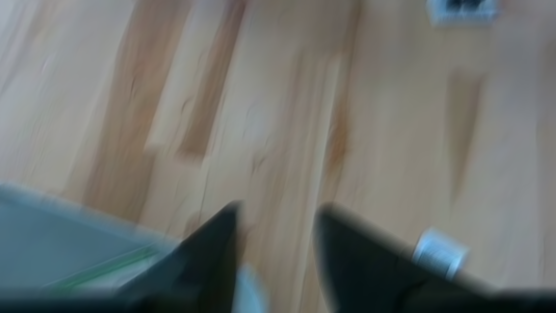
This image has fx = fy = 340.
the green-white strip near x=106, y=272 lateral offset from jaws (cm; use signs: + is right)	-10.4
